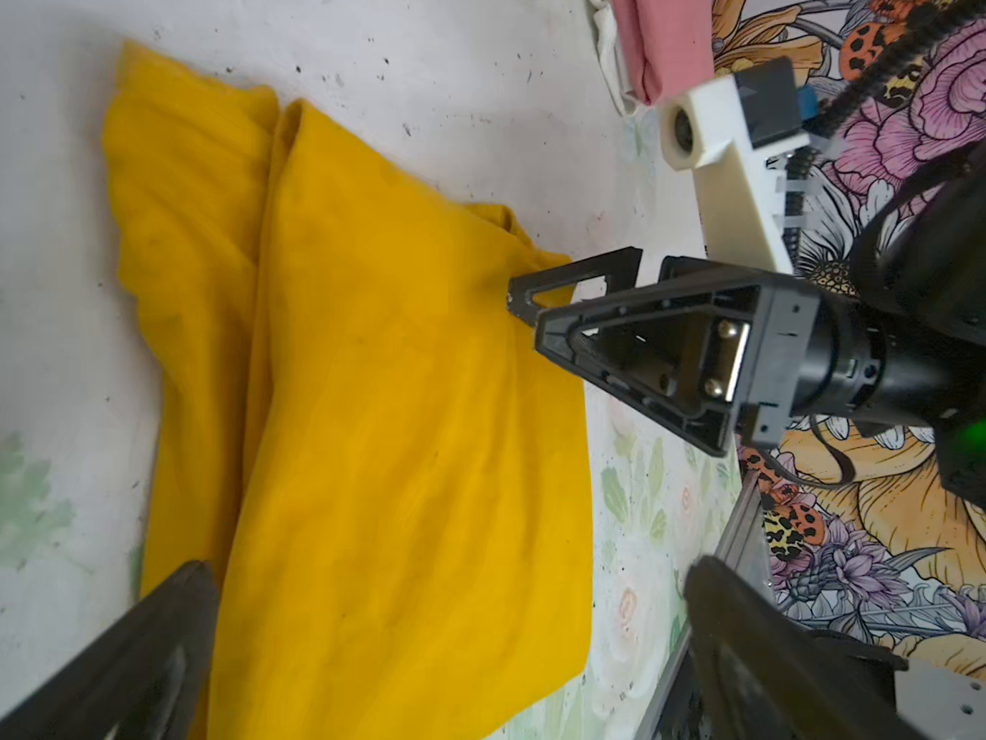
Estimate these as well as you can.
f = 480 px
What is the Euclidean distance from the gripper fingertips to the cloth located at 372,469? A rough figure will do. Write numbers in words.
eight centimetres

